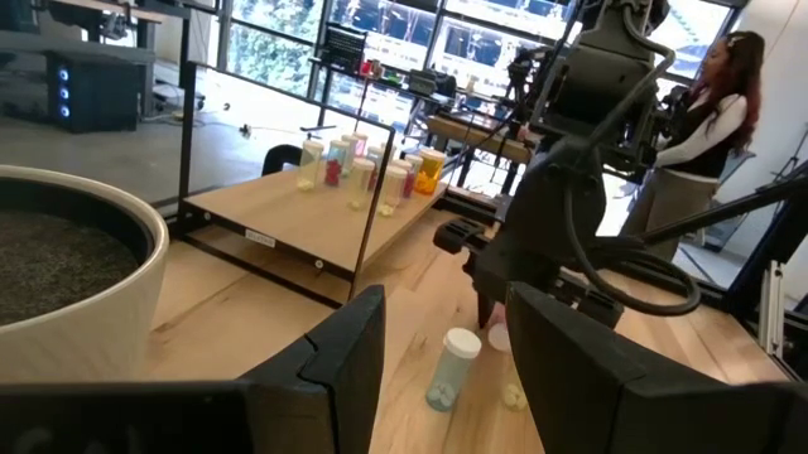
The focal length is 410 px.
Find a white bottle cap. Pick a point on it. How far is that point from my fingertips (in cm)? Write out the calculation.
Where the fingertips would meet: pixel (446, 303), depth: about 11.0 cm
White bottle cap: pixel (461, 341), depth: about 30.4 cm
Forward = object depth - fingertip depth = 30.4 - 11.0 = 19.4 cm
Right of the fingertips: about 3.0 cm
Down from the fingertips: about 6.2 cm
Distance = sqrt(forward^2 + right^2 + down^2) = sqrt(19.4^2 + 3.0^2 + 6.2^2) = 20.6 cm
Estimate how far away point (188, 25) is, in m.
3.31
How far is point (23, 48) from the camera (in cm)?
224.8
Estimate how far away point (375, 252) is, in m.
0.43
